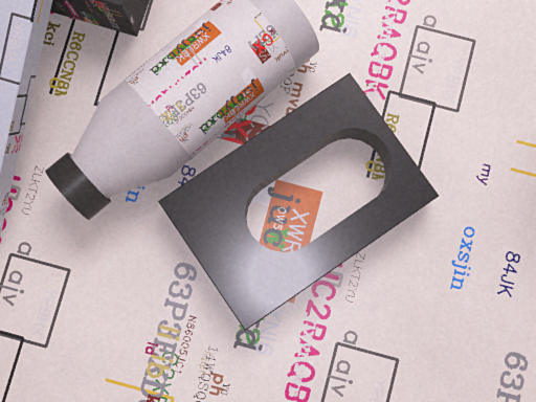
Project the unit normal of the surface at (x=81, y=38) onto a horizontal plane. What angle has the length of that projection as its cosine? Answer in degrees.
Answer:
90°
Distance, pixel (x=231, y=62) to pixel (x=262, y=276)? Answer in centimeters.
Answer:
9.7 centimeters
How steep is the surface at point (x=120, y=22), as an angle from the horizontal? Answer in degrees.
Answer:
90°
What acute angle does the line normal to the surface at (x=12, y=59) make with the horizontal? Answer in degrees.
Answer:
72°
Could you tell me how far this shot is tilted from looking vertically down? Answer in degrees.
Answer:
8°
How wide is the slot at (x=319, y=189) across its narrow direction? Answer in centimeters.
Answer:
3.6 centimeters
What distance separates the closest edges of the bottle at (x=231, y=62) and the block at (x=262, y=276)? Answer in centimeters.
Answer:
0.7 centimeters
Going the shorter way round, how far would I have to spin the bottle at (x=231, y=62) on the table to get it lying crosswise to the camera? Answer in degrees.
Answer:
41°
